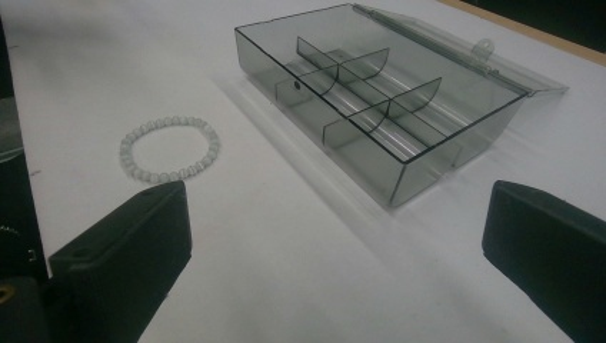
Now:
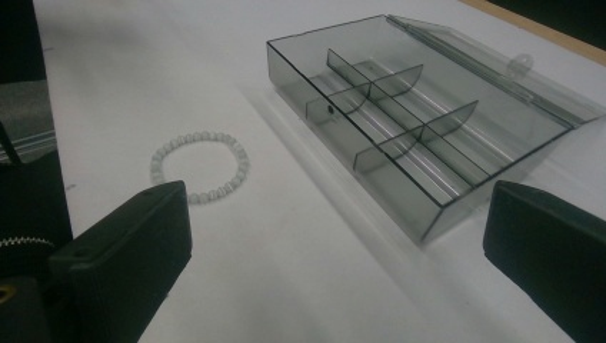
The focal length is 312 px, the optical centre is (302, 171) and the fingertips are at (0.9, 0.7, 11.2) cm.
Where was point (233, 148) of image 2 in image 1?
[204, 131]
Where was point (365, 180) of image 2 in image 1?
[335, 155]
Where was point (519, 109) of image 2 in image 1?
[478, 81]
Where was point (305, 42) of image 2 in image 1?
[273, 29]
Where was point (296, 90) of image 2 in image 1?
[268, 77]
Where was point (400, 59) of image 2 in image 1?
[369, 47]
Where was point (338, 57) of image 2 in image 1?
[307, 45]
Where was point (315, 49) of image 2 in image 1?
[284, 36]
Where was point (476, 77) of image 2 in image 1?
[439, 56]
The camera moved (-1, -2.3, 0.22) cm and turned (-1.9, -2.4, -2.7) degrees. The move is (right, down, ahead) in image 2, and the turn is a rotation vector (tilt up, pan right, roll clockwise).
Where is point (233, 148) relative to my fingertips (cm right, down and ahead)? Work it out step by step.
In image 1: (204, 131)
Lens distortion: small
Without the rotation = (204, 131) rotated by (1.9, 2.4, 2.7) degrees = (220, 117)
Parallax in y = 117 − 148 = -31 px
Pixels from centre = 117 − 171 = -54 px
Depth = (focal length × move down − pixels from centre × move ahead) ÷ parallax = (312 × (-2.3) − (-54) × 0.22) ÷ (-31) = (-717.6 − (-11.88)) ÷ (-31) = -705.72 ÷ (-31) = 22.8 cm
Right of the camera = (x − centre x) × depth ÷ focal length = (233 − 302) × 22.8 ÷ 312 = -5.0 cm
Down from the camera = (y − centre y) × depth ÷ focal length = (148 − 171) × 22.8 ÷ 312 = -1.7 cm
Offset = (right, down, depth) − fingertips = (-5.0, -1.7, 22.8) − (0.9, 0.7, 11.2) = (-5.9, -2.4, 11.6) cm
Between the fingers? no
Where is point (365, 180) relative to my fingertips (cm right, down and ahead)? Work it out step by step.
In image 1: (335, 155)
Lens distortion: small
Without the rotation = (335, 155) rotated by (1.9, 2.4, 2.7) degrees = (349, 146)
Parallax in y = 146 − 180 = -34 px
Pixels from centre = 146 − 171 = -25 px
Depth = (focal length × move down − pixels from centre × move ahead) ÷ parallax = (312 × (-2.3) − (-25) × 0.22) ÷ (-34) = (-717.6 − (-5.5)) ÷ (-34) = -712.1 ÷ (-34) = 20.9 cm
Right of the camera = (x − centre x) × depth ÷ focal length = (365 − 302) × 20.9 ÷ 312 = 4.2 cm
Down from the camera = (y − centre y) × depth ÷ focal length = (180 − 171) × 20.9 ÷ 312 = 0.6 cm
Offset = (right, down, depth) − fingertips = (4.2, 0.6, 20.9) − (0.9, 0.7, 11.2) = (3.3, -0.1, 9.7) cm
Between the fingers? no
